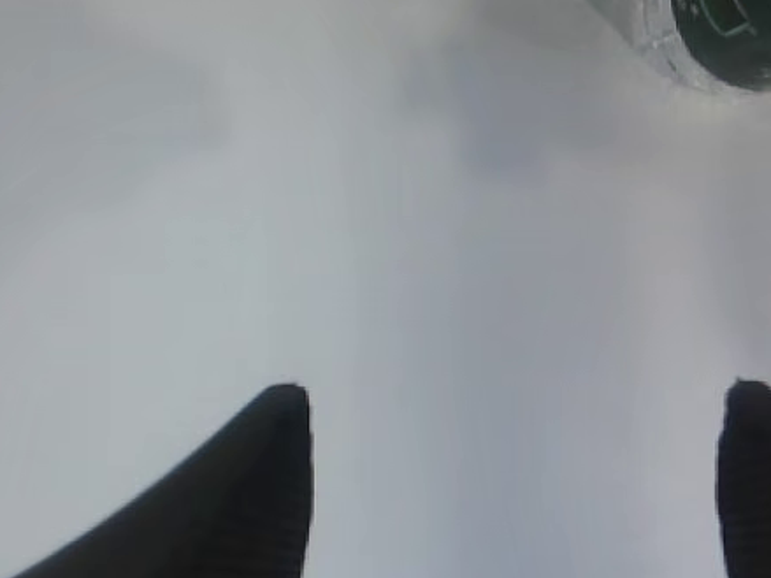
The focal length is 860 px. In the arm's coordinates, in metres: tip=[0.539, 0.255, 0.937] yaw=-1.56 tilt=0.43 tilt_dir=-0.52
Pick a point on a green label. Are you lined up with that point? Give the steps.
Green label: pixel (733, 25)
Where the gripper would land: (396, 314)
Gap right in the picture ~ 0.081 m
Gap up in the picture ~ 0.084 m
Picture right, in the arm's axes = (cos(yaw), sin(yaw)) = (cos(-1.56), sin(-1.56)) = (0.011, -1.000)
Picture up, in the arm's axes = (-sin(yaw), cos(yaw)) = (1.000, 0.011)
Move = gap right * picture right + gap up * picture up = 0.081 * (0.011, -1.000) + 0.084 * (1.000, 0.011) = (0.085, -0.080) m
Goal = tip + move = (0.539, 0.255) + (0.085, -0.080) = (0.624, 0.175) m
Distance to move = sqrt(0.085**2 + (-0.080)**2) = 0.117 m
Lined up (within 0.02 m)? 0.117 >= 0.02, so no
